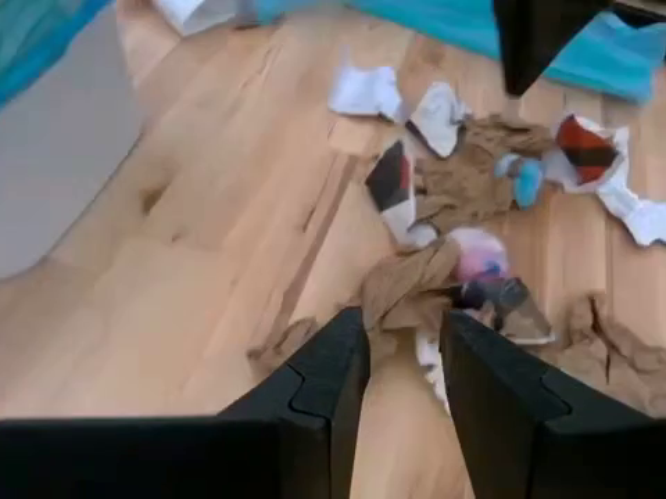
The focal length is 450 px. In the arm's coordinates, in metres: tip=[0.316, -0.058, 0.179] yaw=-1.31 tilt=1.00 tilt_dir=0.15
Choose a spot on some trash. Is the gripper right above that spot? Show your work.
Trash: pixel (439, 115)
Going straight down, the gripper lands at: (331, 477)
Offset right in the image: about 0.088 m
Offset up in the image: about 0.314 m
Image right, in the arm's axes = (cos(yaw), sin(yaw)) = (cos(-1.31), sin(-1.31)) = (0.258, -0.966)
Image up, in the arm's axes = (-sin(yaw), cos(yaw)) = (0.966, 0.258)
Move = offset right * image right + offset up * image up = 0.088 * (0.258, -0.966) + 0.314 * (0.966, 0.258) = (0.326, -0.004) m
Target = tip + move = (0.316, -0.058) + (0.326, -0.004) = (0.642, -0.062) m
Distance to move = sqrt(0.326^2 + (-0.004)^2) = 0.326 m
Lined up (within 0.02 m)? 0.326 >= 0.02, so no
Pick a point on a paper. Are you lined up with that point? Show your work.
Paper: pixel (365, 96)
Going straight down, the gripper lands at: (331, 477)
Offset right in the image: about 0.017 m
Offset up in the image: about 0.337 m
Image right, in the arm's axes = (cos(yaw), sin(yaw)) = (cos(-1.31), sin(-1.31)) = (0.258, -0.966)
Image up, in the arm's axes = (-sin(yaw), cos(yaw)) = (0.966, 0.258)
Move = offset right * image right + offset up * image up = 0.017 * (0.258, -0.966) + 0.337 * (0.966, 0.258) = (0.330, 0.071) m
Target = tip + move = (0.316, -0.058) + (0.330, 0.071) = (0.646, 0.013) m
Distance to move = sqrt(0.330^2 + 0.071^2) = 0.338 m
Lined up (within 0.02 m)? 0.338 >= 0.02, so no
